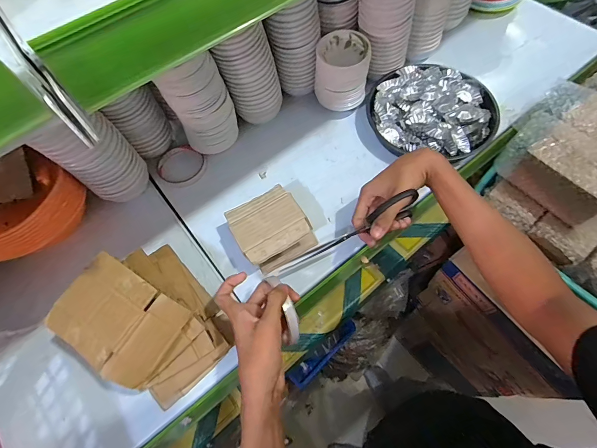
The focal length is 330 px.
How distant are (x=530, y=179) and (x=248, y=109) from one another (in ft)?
1.56

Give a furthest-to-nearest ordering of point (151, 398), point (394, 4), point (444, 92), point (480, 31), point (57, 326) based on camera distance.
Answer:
1. point (480, 31)
2. point (444, 92)
3. point (394, 4)
4. point (151, 398)
5. point (57, 326)

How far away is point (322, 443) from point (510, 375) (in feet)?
5.80

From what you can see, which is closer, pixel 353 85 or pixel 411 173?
pixel 411 173

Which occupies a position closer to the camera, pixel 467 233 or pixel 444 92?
pixel 467 233

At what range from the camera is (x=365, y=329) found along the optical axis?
1040mm

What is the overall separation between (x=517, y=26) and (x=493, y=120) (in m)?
0.29

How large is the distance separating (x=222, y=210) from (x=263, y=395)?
312 mm

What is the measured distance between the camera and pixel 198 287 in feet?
1.58

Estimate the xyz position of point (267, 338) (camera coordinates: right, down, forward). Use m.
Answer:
(-0.031, 0.113, 0.333)

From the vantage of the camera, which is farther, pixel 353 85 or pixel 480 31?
pixel 480 31

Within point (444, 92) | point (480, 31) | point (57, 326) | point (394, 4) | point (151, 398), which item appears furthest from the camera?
point (480, 31)

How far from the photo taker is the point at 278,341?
1.104 ft

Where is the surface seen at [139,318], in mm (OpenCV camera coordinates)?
(-173, 103, 372)

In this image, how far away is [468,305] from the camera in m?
0.75

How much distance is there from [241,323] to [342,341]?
595 mm

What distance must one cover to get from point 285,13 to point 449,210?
0.37m

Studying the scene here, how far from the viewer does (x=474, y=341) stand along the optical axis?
0.81 meters

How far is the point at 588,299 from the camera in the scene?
1.653 ft

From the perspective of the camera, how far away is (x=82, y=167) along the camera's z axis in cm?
47.2

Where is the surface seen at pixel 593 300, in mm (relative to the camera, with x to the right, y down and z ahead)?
(457, 118, 500)

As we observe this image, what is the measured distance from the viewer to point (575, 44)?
2.076ft

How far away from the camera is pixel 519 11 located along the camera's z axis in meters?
0.68
